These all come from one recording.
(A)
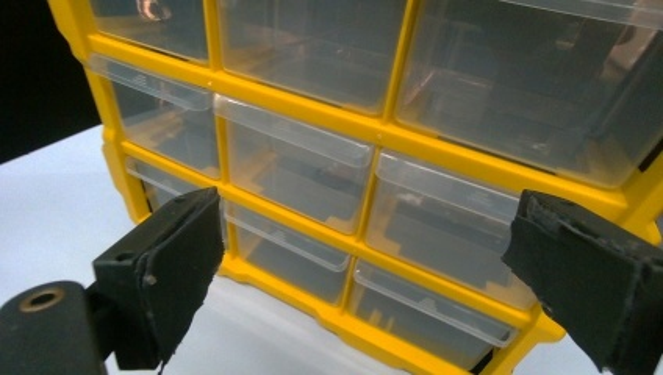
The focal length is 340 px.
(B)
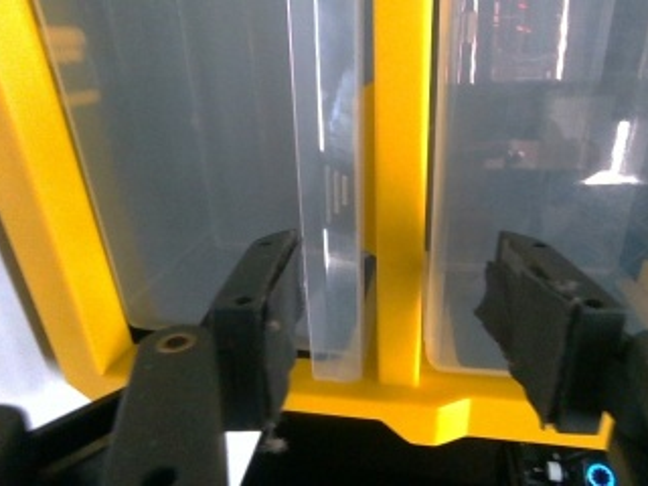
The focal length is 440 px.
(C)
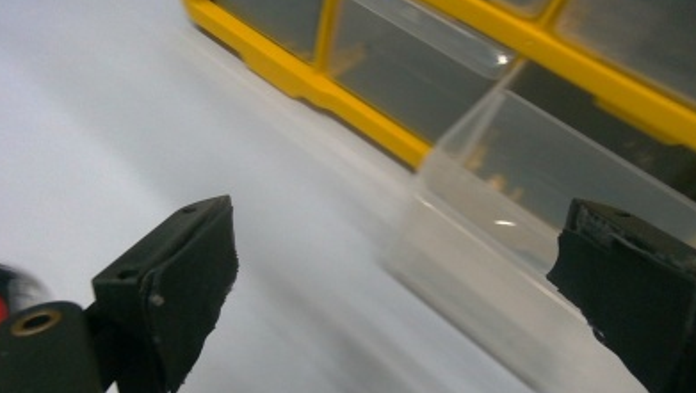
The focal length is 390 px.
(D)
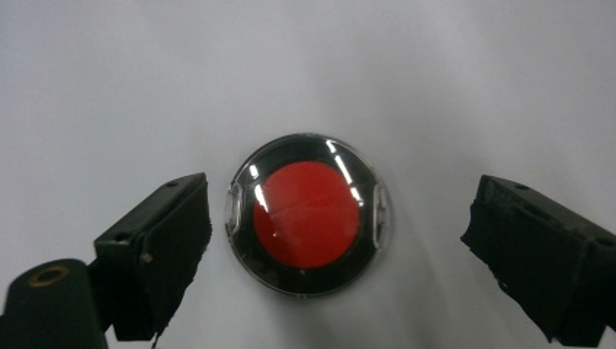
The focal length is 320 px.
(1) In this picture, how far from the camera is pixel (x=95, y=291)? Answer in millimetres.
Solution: 61
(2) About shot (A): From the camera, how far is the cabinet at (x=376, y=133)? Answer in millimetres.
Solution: 193
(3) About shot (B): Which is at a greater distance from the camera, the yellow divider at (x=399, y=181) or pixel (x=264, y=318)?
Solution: yellow divider at (x=399, y=181)
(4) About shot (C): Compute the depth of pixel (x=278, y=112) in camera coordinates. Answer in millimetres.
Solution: 287
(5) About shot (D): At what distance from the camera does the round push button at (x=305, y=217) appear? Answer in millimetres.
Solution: 119
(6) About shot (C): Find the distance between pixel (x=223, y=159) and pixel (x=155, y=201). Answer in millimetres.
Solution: 49
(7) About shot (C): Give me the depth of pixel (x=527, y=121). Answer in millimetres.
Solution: 208
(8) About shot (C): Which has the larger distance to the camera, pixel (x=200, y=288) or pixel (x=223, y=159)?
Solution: pixel (x=223, y=159)
